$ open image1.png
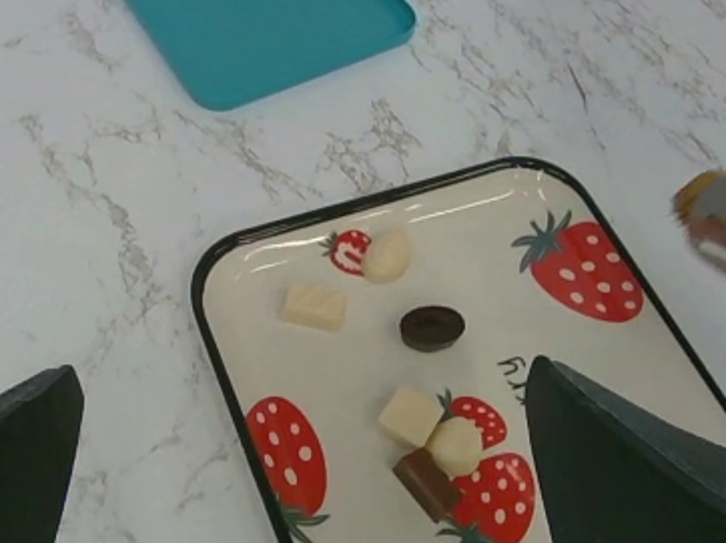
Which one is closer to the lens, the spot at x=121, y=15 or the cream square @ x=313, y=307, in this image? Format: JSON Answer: {"result": "cream square @ x=313, y=307"}
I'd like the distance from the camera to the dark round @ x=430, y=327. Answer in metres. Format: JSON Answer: {"result_m": 0.447}
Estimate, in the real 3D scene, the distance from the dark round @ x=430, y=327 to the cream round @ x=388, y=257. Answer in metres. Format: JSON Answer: {"result_m": 0.054}
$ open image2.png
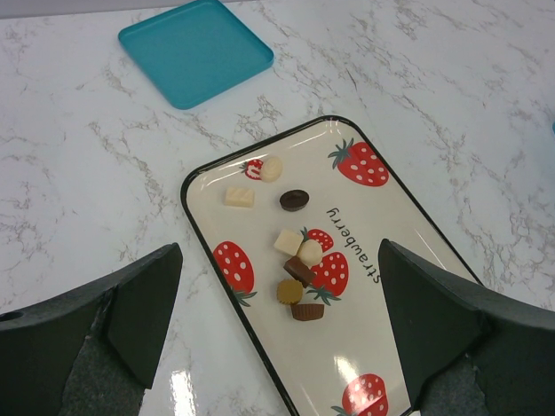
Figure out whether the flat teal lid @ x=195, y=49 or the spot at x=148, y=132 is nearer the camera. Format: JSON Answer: {"result": "spot at x=148, y=132"}
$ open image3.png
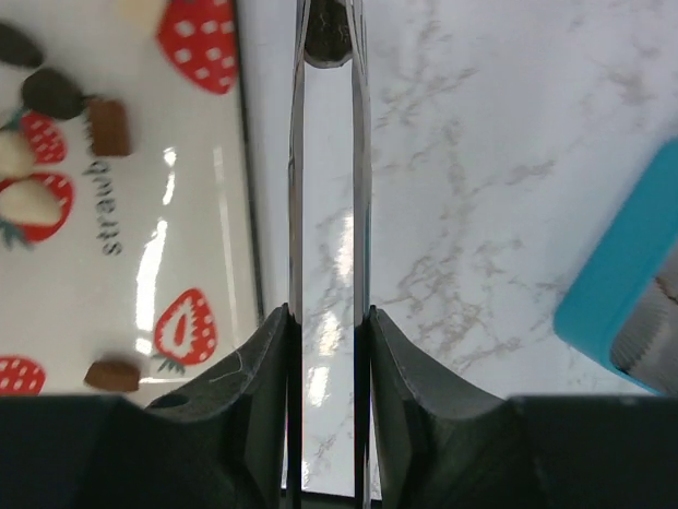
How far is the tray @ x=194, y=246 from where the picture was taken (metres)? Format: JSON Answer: {"result_m": 0.302}
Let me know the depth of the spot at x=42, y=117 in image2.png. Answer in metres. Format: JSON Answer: {"result_m": 0.471}
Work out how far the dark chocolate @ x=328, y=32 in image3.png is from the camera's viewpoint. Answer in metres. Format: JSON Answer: {"result_m": 0.180}
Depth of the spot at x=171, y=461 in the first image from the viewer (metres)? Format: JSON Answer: {"result_m": 0.404}
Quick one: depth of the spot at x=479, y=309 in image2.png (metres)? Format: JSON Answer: {"result_m": 0.076}
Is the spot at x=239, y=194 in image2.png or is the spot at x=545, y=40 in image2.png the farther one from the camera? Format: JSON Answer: {"result": "spot at x=545, y=40 in image2.png"}
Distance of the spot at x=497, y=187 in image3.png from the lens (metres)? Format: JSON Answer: {"result_m": 0.322}
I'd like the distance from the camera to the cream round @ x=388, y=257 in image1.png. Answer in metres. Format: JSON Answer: {"result_m": 0.475}
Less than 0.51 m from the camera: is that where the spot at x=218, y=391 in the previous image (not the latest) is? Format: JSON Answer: {"result": true}
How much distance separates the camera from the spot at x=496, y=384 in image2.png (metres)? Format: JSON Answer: {"result_m": 0.068}
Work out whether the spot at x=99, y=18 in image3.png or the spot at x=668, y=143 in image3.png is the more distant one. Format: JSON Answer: {"result": "spot at x=668, y=143 in image3.png"}
